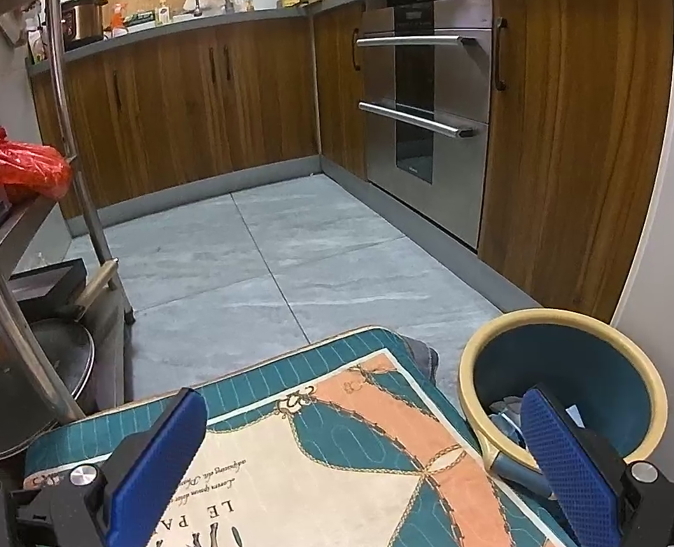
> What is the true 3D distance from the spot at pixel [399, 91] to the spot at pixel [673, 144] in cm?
82.0
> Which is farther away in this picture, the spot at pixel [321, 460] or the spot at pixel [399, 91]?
spot at pixel [399, 91]
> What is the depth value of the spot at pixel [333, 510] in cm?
30.7
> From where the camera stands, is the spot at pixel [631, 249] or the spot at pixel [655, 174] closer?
spot at pixel [655, 174]
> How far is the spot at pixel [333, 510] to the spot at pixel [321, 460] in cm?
5.8
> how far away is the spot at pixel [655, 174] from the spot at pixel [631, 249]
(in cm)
13.4
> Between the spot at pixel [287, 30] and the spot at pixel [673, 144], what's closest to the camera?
spot at pixel [673, 144]
